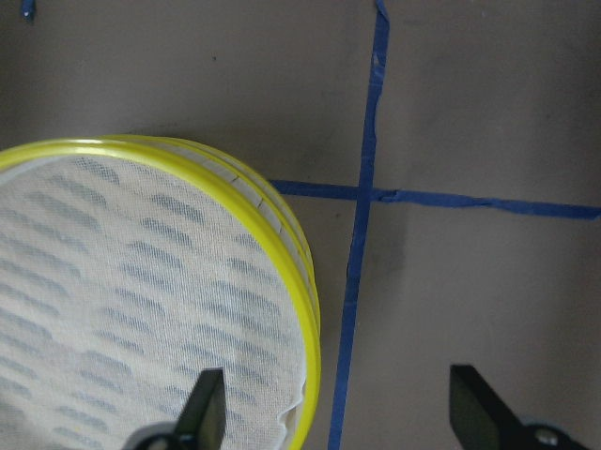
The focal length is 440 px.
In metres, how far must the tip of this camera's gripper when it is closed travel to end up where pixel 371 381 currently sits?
0.200

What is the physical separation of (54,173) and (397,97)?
0.717 feet

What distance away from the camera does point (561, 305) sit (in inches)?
13.05

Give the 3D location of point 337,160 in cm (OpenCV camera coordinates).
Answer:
(2.5, -4.6, 31.2)

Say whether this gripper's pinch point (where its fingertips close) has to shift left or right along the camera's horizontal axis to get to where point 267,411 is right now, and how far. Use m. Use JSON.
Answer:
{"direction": "left", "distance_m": 0.032}

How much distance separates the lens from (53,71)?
0.302 m

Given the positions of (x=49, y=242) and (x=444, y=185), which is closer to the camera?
(x=49, y=242)

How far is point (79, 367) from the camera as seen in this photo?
9.93 inches

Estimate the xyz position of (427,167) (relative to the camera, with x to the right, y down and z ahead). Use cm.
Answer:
(9.0, -4.1, 31.2)

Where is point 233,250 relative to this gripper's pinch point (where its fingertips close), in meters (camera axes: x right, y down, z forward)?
(-0.049, -0.044, 0.073)

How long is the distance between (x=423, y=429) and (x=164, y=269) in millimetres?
250

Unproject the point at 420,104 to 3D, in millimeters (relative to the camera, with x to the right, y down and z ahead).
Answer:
(82, -84, 304)

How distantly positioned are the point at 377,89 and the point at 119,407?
261mm

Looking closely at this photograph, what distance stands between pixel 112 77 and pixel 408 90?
0.673 ft

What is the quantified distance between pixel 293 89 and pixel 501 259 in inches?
7.74

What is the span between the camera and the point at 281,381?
24.8 cm

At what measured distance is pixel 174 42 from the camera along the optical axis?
29.8 cm

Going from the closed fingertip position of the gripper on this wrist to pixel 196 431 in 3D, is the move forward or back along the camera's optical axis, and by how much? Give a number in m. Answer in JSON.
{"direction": "back", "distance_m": 0.048}

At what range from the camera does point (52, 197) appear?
231 mm

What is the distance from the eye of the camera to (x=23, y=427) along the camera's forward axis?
0.256 meters

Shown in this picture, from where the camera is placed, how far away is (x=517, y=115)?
12.03 inches

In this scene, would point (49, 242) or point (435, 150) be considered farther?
point (435, 150)

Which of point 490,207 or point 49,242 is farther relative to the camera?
point 490,207

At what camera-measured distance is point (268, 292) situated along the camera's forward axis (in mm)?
237

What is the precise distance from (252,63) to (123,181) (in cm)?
12.8
